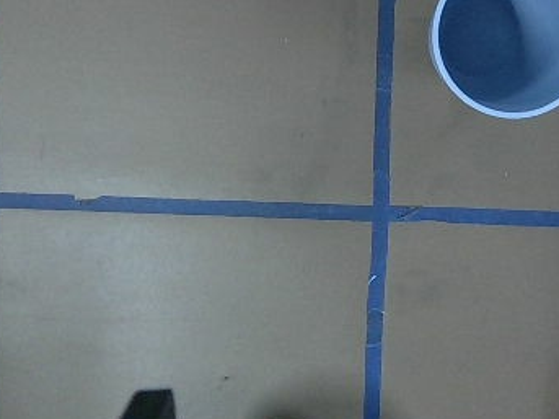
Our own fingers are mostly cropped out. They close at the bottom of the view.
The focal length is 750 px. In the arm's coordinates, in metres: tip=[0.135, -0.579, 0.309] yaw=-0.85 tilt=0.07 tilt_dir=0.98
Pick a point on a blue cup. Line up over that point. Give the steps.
Blue cup: pixel (514, 35)
Where the gripper would land: (376, 208)
Error right in the picture: about 0.085 m
Error up in the picture: about 0.104 m
Picture right, in the arm's axes = (cos(yaw), sin(yaw)) = (cos(-0.85), sin(-0.85)) = (0.660, -0.751)
Picture up, in the arm's axes = (-sin(yaw), cos(yaw)) = (0.751, 0.660)
Move = error right * picture right + error up * picture up = 0.085 * (0.660, -0.751) + 0.104 * (0.751, 0.660) = (0.134, 0.005) m
Goal = tip + move = (0.135, -0.579) + (0.134, 0.005) = (0.269, -0.574) m
Distance to move = sqrt(0.134^2 + 0.005^2) = 0.134 m
Lined up before moving (within 0.02 m)? 0.134 >= 0.02, so no
